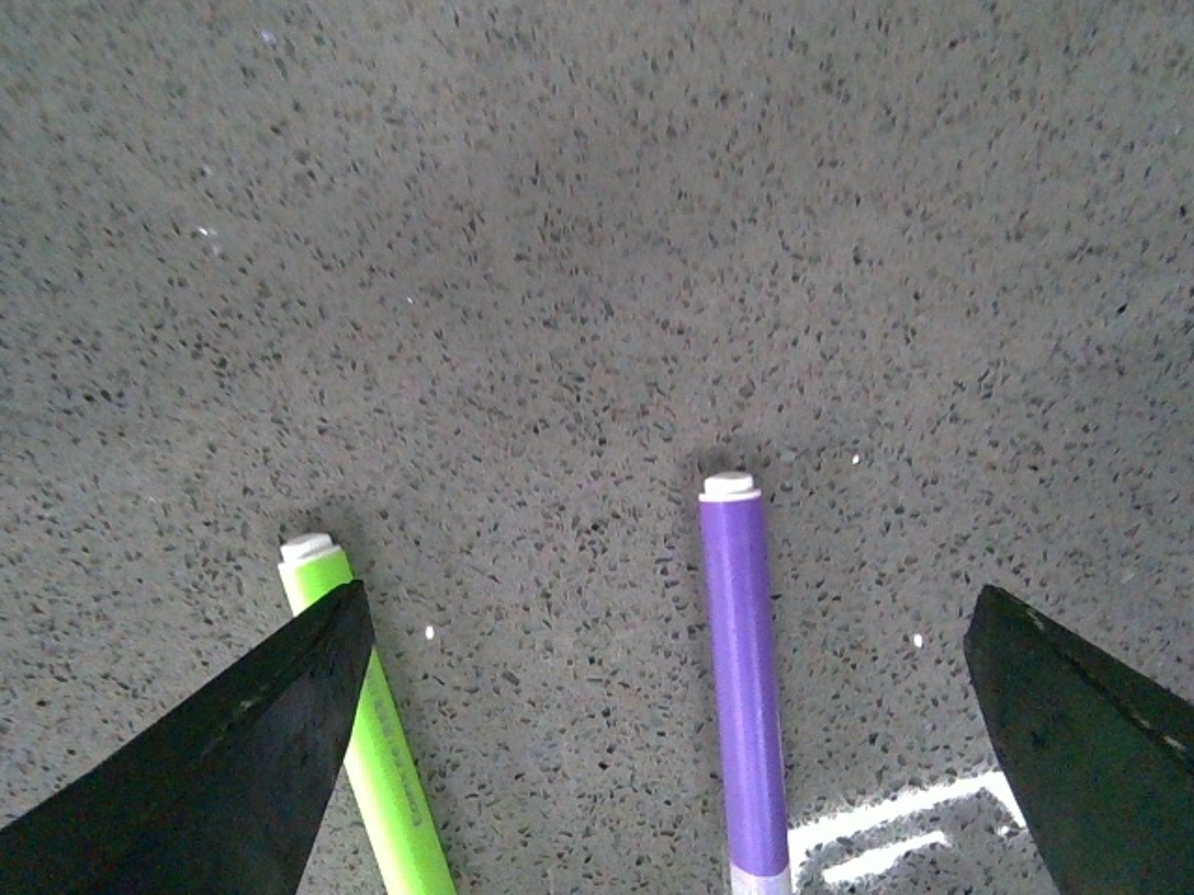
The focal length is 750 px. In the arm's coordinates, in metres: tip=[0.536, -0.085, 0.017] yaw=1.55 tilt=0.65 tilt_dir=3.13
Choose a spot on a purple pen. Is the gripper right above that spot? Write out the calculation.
Purple pen: pixel (732, 502)
Going straight down, the gripper lands at: (628, 587)
Offset right in the image: about 0.024 m
Offset up in the image: about 0.020 m
Image right, in the arm's axes = (cos(yaw), sin(yaw)) = (cos(1.55), sin(1.55)) = (0.021, 1.000)
Image up, in the arm's axes = (-sin(yaw), cos(yaw)) = (-1.000, 0.021)
Move = offset right * image right + offset up * image up = 0.024 * (0.021, 1.000) + 0.020 * (-1.000, 0.021) = (-0.019, 0.024) m
Target = tip + move = (0.536, -0.085) + (-0.019, 0.024) = (0.517, -0.061) m
Distance to move = sqrt((-0.019)^2 + 0.024^2) = 0.031 m
Lined up (within 0.02 m)? 0.031 >= 0.02, so no
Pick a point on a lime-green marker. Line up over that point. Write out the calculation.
Lime-green marker: pixel (312, 567)
Going straight down, the gripper lands at: (628, 587)
Offset right in the image: about -0.073 m
Offset up in the image: about 0.003 m
Image right, in the arm's axes = (cos(yaw), sin(yaw)) = (cos(1.55), sin(1.55)) = (0.021, 1.000)
Image up, in the arm's axes = (-sin(yaw), cos(yaw)) = (-1.000, 0.021)
Move = offset right * image right + offset up * image up = -0.073 * (0.021, 1.000) + 0.003 * (-1.000, 0.021) = (-0.005, -0.073) m
Target = tip + move = (0.536, -0.085) + (-0.005, -0.073) = (0.531, -0.158) m
Distance to move = sqrt((-0.005)^2 + (-0.073)^2) = 0.073 m
Lined up before the move (within 0.02 m)? 0.073 >= 0.02, so no
